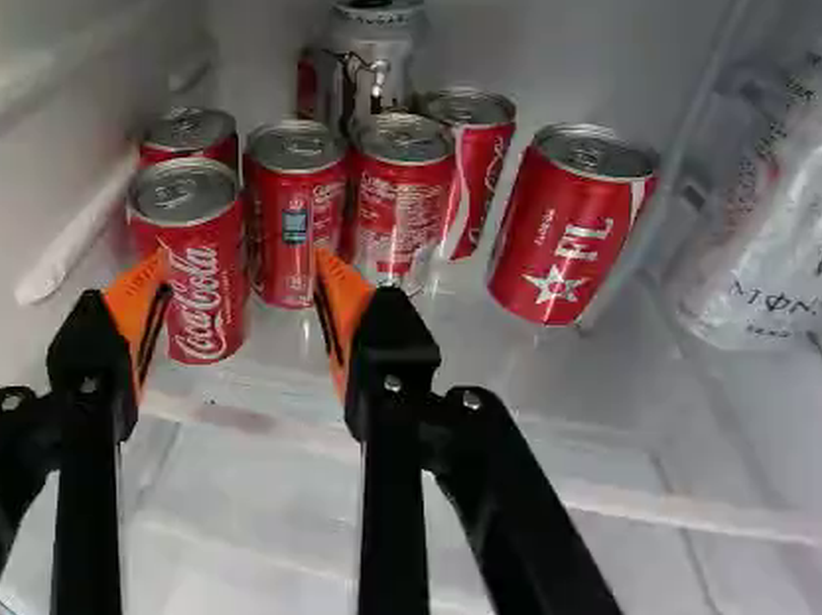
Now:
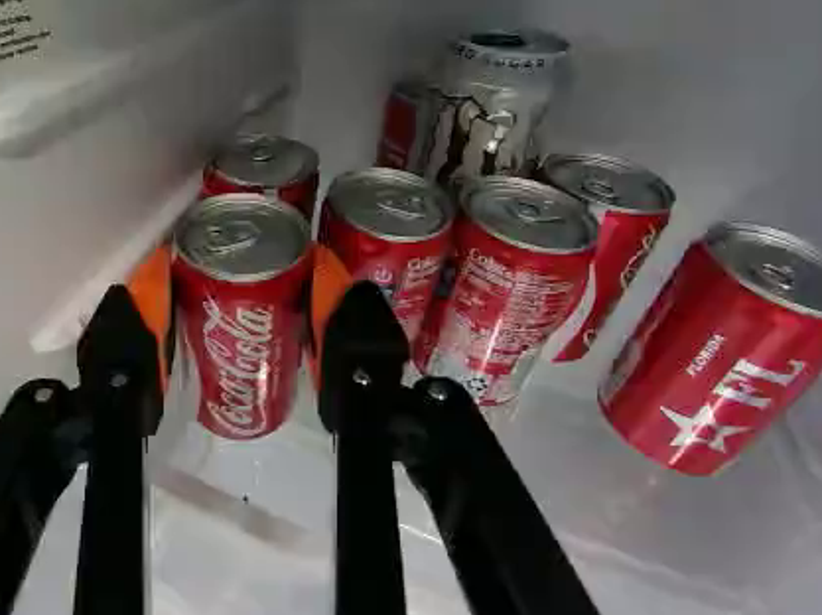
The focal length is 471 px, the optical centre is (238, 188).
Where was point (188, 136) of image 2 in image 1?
[122, 115]
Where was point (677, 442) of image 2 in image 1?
[540, 300]
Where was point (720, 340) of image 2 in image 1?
[552, 212]
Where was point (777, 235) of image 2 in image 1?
[589, 128]
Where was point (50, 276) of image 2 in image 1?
[21, 240]
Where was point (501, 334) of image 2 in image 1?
[398, 238]
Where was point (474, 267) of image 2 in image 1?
[367, 187]
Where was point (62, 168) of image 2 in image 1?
[17, 148]
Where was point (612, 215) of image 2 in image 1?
[469, 132]
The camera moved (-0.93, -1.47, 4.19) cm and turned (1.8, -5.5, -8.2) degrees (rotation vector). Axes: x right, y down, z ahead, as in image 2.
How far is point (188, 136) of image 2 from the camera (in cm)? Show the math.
Match in image 1: (122, 115)
Lens distortion: small
With the camera's turn undone = (122, 115) rotated by (-1.8, 5.5, 8.2) degrees = (179, 119)
Parallax in y = 119 - 136 = -17 px
Pixels from centre = 119 - 188 = -69 px
Depth = (focal length * move down - pixels from centre * move ahead) / parallax = (471 * (-1.47) - (-69) * 4.19) / (-17) = (-692.37 - (-289.11)) / (-17) = -403.26 / (-17) = 23.7 cm
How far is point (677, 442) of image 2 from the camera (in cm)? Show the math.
Match in image 1: (540, 300)
Lens distortion: too large to triangulate
Estimated depth: about 19.9 cm
